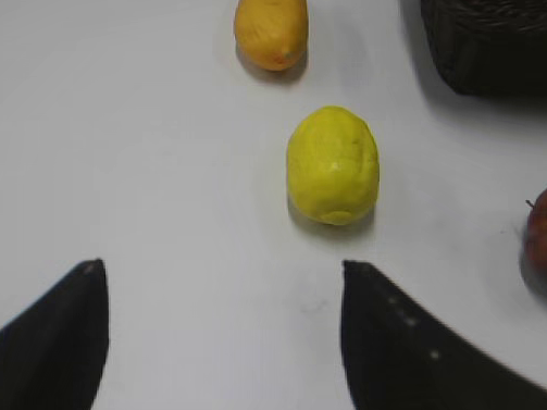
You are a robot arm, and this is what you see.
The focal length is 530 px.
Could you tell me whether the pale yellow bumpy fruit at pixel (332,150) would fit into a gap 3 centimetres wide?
no
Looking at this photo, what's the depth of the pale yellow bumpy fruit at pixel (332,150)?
approx. 0.313 metres
